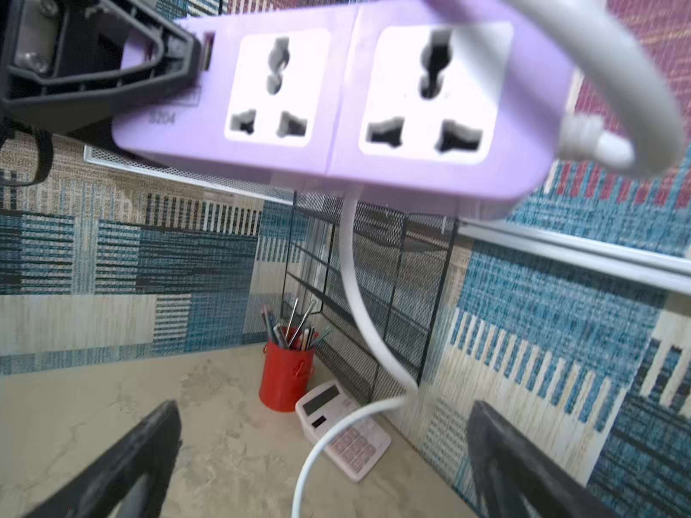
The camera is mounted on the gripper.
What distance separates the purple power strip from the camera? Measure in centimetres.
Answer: 7.5 centimetres.
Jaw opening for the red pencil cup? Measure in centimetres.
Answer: 8.3 centimetres.
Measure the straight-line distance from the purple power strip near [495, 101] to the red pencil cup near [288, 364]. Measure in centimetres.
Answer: 50.2 centimetres.
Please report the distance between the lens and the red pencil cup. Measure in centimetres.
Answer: 51.5 centimetres.
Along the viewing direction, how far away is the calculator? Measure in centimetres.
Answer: 47.8 centimetres.
